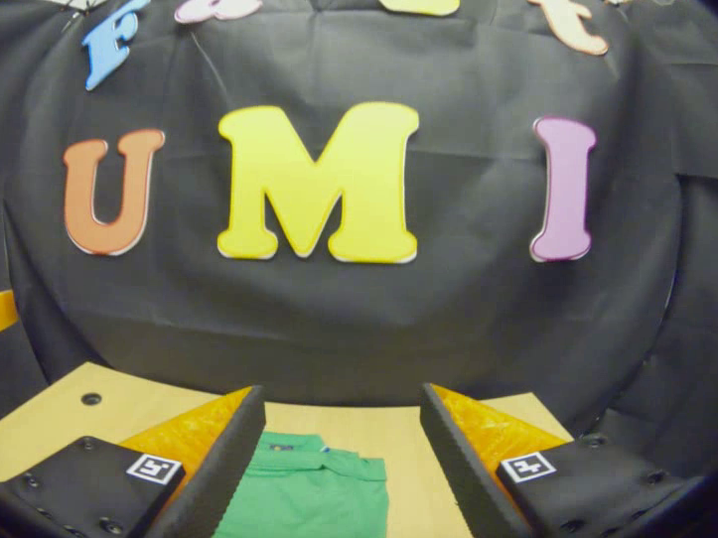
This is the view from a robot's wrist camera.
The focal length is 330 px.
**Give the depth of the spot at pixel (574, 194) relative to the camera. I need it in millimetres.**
505

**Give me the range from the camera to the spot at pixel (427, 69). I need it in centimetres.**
47.6

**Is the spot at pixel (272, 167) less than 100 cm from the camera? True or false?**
true

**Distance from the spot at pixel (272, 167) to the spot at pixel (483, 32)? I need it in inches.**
21.6

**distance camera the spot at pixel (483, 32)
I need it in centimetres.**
44.9

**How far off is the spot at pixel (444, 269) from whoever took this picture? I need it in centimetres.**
54.5

